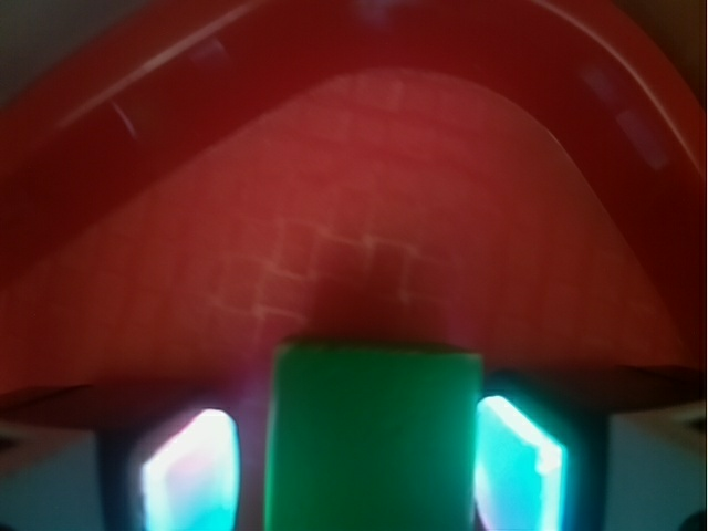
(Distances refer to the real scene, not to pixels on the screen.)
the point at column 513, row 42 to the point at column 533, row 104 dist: 1.3 centimetres.
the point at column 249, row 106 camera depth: 7.3 centimetres.
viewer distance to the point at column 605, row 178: 7.4 centimetres.
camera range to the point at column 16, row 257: 7.0 centimetres.
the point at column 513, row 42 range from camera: 7.0 centimetres.
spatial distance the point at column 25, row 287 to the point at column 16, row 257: 0.6 centimetres.
